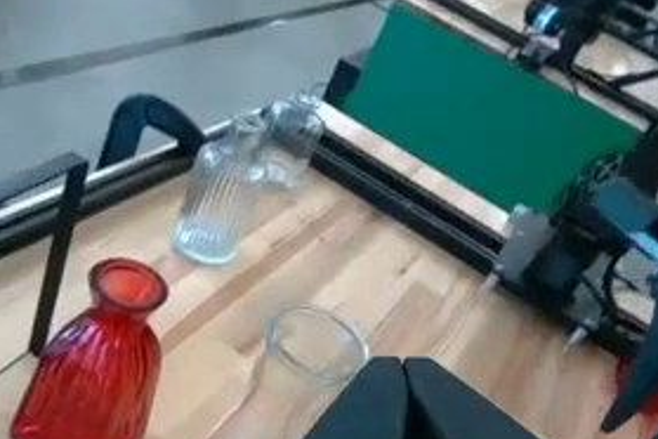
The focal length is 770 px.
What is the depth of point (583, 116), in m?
1.692
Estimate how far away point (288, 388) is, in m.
0.331
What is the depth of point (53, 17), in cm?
302.3
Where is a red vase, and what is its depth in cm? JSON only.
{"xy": [86, 404], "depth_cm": 37.2}
